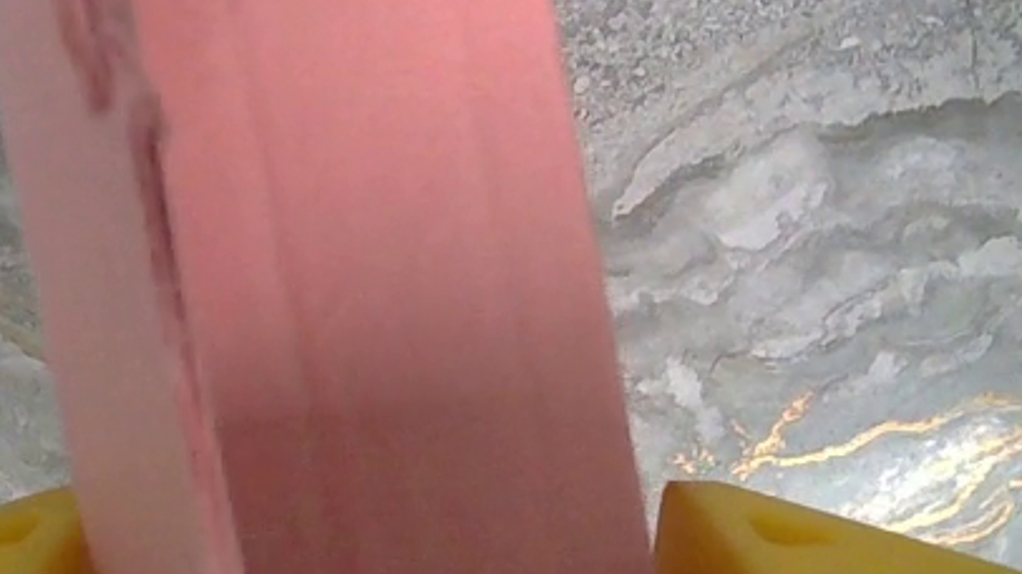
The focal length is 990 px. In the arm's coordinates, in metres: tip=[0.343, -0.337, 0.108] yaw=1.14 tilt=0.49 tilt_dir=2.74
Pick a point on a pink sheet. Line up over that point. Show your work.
Pink sheet: at (325, 318)
Spot straight below the gripper: (388, 541)
Error right in the image: about -0.004 m
Error up in the image: about 0.023 m
Image right, in the arm's axes = (cos(yaw), sin(yaw)) = (cos(1.14), sin(1.14)) = (0.418, 0.909)
Image up, in the arm's axes = (-sin(yaw), cos(yaw)) = (-0.909, 0.418)
Move = error right * image right + error up * image up = -0.004 * (0.418, 0.909) + 0.023 * (-0.909, 0.418) = (-0.023, 0.006) m
Target = tip + move = (0.343, -0.337) + (-0.023, 0.006) = (0.320, -0.331) m
Distance to move = sqrt((-0.023)^2 + 0.006^2) = 0.024 m
Lined up before moving (within 0.02 m)? 0.024 >= 0.02, so no
